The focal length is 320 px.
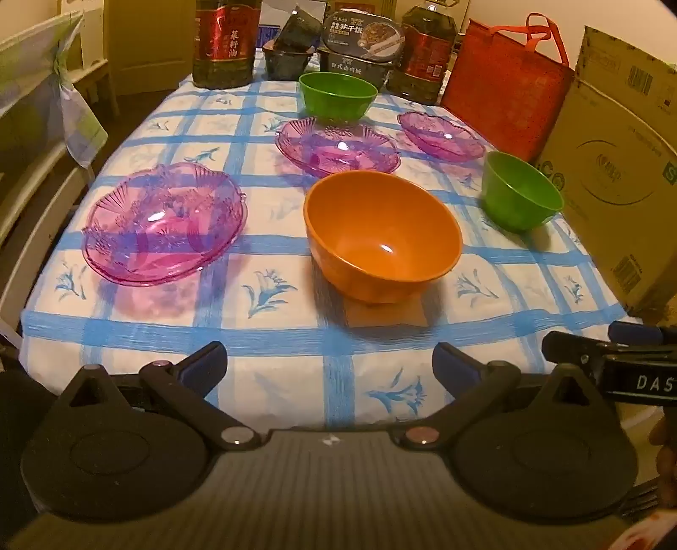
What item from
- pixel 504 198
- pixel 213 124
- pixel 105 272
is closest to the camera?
pixel 105 272

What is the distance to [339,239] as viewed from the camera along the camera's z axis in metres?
0.337

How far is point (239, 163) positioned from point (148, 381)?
39.3 centimetres

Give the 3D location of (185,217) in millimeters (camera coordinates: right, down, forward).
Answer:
(-169, -59, 336)

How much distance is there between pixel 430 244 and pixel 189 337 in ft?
0.808

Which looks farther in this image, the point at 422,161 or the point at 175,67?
the point at 175,67

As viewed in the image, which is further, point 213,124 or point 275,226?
point 213,124

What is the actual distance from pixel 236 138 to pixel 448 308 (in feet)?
1.325

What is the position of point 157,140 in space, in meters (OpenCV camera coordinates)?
(-0.286, -0.211, 0.436)

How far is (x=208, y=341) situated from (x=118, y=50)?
2.231 m

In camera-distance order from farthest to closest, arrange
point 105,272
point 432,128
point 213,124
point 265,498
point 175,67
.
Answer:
point 175,67 > point 432,128 > point 213,124 > point 105,272 > point 265,498

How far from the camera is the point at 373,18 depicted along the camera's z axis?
0.602 meters

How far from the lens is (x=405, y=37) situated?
638mm

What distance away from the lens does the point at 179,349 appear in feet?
0.782

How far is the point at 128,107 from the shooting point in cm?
146.2

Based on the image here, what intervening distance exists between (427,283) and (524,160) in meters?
0.571

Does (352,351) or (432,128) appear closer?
(352,351)

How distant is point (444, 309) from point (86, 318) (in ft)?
1.184

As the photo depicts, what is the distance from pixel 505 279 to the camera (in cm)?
34.8

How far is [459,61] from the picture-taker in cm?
65.5

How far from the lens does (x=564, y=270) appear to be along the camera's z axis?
0.395 metres

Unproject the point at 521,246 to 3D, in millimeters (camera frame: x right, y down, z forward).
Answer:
(286, -32, 409)

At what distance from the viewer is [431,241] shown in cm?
31.1
